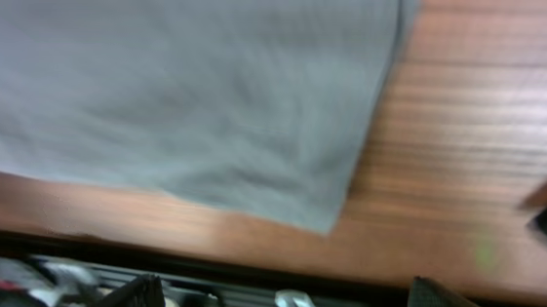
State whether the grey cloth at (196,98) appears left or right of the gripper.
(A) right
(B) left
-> B
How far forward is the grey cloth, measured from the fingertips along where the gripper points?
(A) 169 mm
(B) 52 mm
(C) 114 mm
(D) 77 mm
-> D
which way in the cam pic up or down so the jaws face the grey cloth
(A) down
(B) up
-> B
